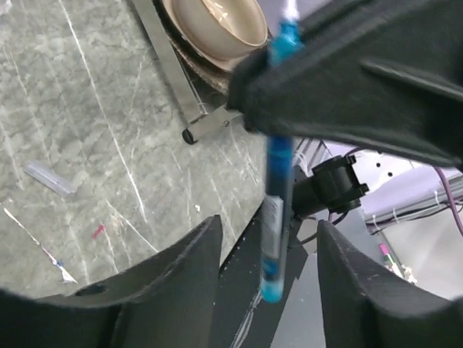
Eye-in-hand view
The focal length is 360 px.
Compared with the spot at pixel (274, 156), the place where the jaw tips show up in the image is lower.
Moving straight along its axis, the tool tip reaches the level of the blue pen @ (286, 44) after 0.7 centimetres.
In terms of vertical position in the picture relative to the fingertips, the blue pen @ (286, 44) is further up.
